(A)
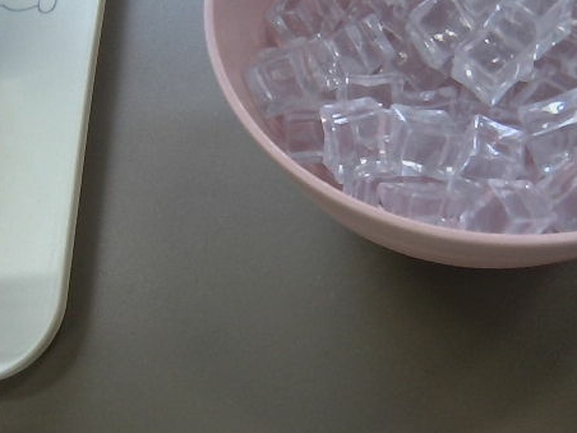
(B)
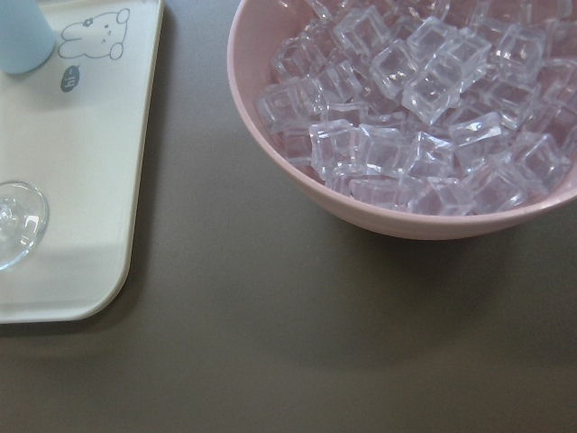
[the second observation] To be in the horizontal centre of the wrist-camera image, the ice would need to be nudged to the left.
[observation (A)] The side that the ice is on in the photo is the right.
